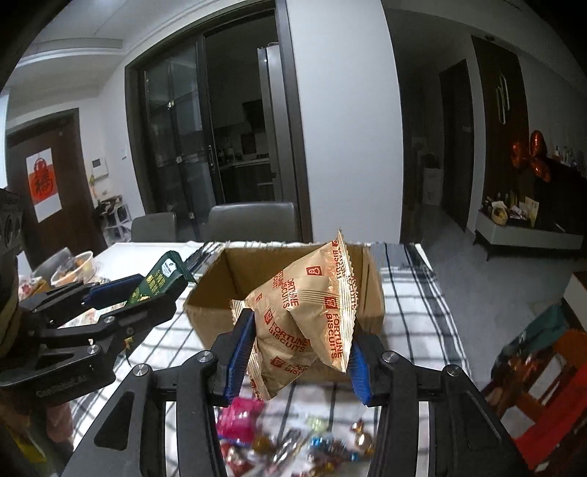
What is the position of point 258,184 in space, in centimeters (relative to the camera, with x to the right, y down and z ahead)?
(-61.1, -109.2, 344.9)

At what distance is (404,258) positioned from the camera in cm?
56.1

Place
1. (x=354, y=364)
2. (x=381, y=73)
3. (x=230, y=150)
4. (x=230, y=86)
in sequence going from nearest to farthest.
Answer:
1. (x=354, y=364)
2. (x=381, y=73)
3. (x=230, y=86)
4. (x=230, y=150)

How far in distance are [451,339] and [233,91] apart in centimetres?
403.1

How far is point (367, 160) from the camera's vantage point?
1223mm

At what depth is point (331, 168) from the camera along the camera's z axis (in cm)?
130.1

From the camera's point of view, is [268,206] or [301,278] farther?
[268,206]

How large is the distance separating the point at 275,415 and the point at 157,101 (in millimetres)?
2215

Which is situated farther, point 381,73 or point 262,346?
point 381,73

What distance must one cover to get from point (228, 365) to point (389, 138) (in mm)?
1386

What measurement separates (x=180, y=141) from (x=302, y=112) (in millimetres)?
1050

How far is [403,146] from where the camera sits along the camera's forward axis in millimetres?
1152

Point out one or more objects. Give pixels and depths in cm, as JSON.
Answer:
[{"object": "open cardboard box", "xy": [205, 315], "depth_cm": 24.0}]

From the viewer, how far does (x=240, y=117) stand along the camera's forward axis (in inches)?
124.00

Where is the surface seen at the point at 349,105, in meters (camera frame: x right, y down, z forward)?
(0.302, -0.846, 1.080)

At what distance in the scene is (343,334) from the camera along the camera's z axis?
85mm

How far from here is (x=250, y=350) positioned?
99mm

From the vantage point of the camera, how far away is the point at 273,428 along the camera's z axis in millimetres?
234
